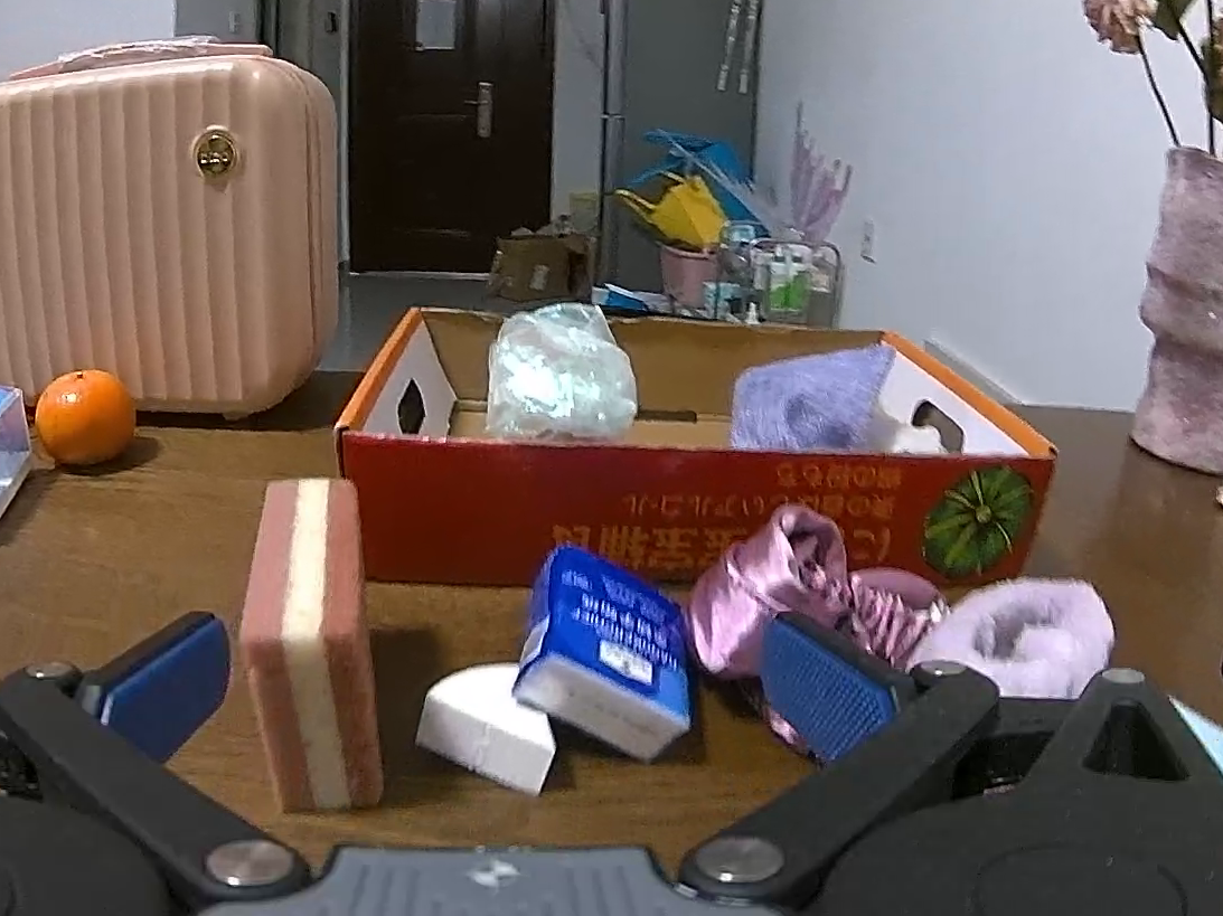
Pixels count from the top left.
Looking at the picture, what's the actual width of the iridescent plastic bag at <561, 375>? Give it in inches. 2.3 in
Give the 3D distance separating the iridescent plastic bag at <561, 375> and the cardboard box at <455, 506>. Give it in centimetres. 6.9 cm
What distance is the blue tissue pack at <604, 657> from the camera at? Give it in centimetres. 25.2 cm
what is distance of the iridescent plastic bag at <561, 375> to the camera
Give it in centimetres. 32.5 cm
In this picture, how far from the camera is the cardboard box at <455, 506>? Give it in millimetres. 342 mm
